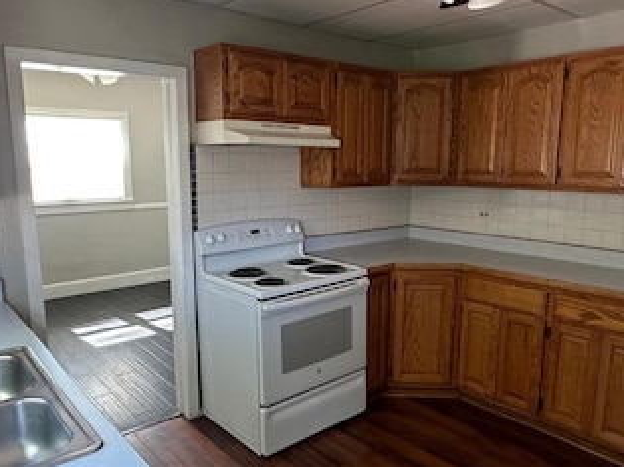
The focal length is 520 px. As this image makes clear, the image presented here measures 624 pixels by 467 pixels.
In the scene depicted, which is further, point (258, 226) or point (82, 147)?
point (82, 147)

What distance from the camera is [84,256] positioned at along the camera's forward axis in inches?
223

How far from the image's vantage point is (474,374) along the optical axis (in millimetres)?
3104

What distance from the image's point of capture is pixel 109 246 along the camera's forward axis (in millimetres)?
5855

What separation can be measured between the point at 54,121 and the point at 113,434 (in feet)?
16.4

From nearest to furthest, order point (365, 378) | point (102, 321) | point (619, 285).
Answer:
point (619, 285)
point (365, 378)
point (102, 321)

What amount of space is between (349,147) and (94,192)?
3.64m

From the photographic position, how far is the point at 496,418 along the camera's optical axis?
3008 millimetres

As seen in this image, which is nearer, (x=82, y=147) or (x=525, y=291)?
(x=525, y=291)

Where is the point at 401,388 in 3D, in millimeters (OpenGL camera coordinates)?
(569, -1002, -3277)

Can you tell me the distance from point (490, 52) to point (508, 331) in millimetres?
1854

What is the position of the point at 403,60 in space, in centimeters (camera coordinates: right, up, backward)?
(69, 130, -393)

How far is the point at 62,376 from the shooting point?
1515 mm

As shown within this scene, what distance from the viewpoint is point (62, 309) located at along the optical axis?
5163mm

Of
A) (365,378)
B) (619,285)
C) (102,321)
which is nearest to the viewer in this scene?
(619,285)

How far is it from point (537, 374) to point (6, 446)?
2520 mm

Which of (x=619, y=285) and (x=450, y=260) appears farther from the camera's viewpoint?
(x=450, y=260)

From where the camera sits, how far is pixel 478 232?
366 cm

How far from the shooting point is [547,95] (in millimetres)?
2930

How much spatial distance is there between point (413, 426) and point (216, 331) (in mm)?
1240

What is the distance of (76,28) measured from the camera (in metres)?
2.41

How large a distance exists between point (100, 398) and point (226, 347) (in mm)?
1103

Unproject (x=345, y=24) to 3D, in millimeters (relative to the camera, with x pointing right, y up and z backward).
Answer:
(205, 1275, -3204)
